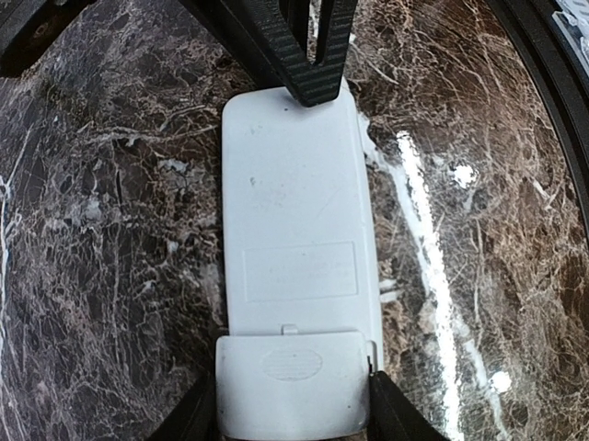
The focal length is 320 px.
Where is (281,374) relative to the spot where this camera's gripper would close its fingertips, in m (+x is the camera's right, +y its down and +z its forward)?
(-0.004, -0.007, -0.002)

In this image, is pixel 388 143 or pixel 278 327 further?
pixel 388 143

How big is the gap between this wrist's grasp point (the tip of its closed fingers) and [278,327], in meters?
0.022

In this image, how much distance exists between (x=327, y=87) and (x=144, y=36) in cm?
13.4

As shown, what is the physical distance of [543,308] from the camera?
10.7cm

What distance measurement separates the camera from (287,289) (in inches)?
4.12

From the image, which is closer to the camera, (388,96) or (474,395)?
(474,395)

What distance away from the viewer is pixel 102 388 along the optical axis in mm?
122

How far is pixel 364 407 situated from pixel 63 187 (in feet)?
0.581

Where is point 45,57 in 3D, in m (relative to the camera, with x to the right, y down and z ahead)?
(-0.188, -0.128, 0.173)

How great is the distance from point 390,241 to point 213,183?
0.256ft

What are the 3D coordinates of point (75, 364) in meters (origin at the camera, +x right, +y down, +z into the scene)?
(-0.109, 0.073, 0.126)

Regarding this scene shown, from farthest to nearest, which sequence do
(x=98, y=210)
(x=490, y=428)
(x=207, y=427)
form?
1. (x=98, y=210)
2. (x=490, y=428)
3. (x=207, y=427)

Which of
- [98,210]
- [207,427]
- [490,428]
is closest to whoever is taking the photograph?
[207,427]

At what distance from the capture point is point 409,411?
0.217 feet

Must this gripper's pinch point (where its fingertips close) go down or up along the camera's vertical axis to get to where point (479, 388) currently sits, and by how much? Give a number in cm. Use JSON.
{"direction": "down", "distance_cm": 1.7}

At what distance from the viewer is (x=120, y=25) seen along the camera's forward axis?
0.165 meters

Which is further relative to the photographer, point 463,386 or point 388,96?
point 388,96

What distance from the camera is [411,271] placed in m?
0.118

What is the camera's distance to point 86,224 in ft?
0.454

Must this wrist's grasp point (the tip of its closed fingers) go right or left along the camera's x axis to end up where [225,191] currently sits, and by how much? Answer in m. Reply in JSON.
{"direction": "left", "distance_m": 0.025}

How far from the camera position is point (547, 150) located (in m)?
0.120

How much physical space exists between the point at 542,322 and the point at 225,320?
0.142m

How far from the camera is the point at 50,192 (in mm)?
146

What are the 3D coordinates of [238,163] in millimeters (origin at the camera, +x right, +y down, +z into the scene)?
(-18, -21, 115)

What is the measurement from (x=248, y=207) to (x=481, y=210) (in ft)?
0.323
